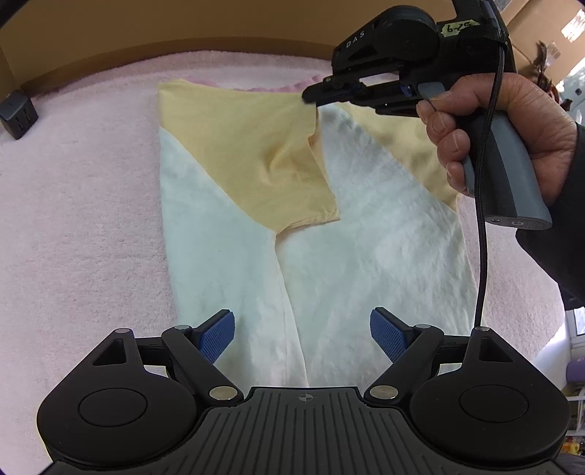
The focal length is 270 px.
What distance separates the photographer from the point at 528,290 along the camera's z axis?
28.2 cm

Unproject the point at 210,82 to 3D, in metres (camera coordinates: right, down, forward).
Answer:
(-0.097, -0.175, 0.237)

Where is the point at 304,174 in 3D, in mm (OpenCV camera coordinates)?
(1, -60, 219)

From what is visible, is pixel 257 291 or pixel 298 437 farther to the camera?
pixel 257 291

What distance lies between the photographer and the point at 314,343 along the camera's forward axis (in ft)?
0.596

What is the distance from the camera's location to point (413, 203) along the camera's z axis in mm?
258

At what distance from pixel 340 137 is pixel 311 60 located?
147mm

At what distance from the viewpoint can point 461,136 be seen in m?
0.136

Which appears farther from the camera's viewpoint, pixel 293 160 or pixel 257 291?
pixel 293 160

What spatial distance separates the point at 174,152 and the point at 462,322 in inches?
12.04

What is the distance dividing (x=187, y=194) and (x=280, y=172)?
7.7 cm

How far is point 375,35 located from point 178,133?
6.66 inches

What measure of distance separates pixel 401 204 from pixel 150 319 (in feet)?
0.777

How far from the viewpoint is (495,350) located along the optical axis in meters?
0.075

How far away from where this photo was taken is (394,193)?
0.824 ft

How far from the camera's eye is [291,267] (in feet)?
0.636

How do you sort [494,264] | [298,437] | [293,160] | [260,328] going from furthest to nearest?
[494,264] → [293,160] → [260,328] → [298,437]

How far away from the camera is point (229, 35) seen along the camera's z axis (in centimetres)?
23.2

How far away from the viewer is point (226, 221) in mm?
191

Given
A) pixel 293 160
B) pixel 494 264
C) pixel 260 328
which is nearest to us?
pixel 260 328

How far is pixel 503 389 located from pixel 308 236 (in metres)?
0.168

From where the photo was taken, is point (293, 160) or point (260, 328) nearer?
point (260, 328)

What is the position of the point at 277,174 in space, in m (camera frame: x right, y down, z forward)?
(-0.020, -0.059, 0.216)
